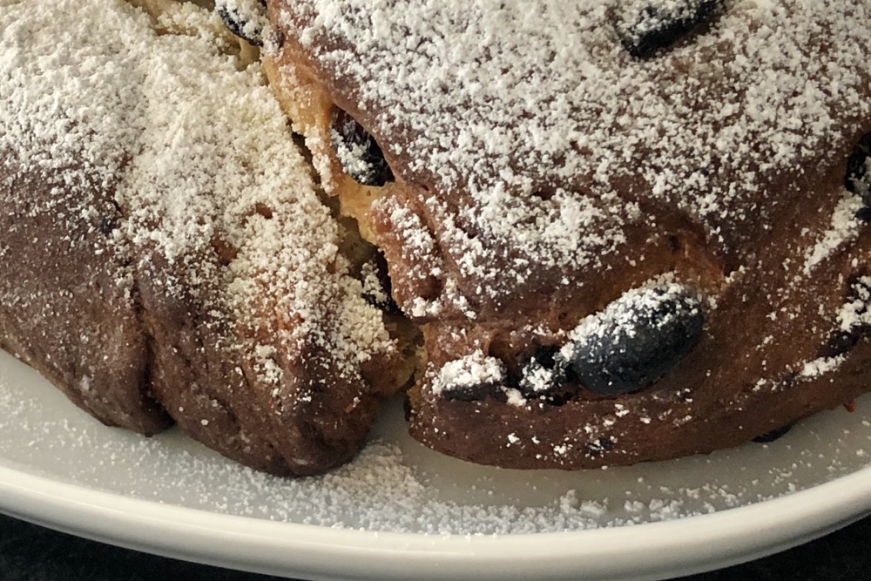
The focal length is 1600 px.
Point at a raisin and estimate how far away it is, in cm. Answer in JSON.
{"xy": [636, 338], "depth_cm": 17.3}
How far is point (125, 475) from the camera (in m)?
0.198
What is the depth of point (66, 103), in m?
0.206
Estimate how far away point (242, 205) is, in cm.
19.9
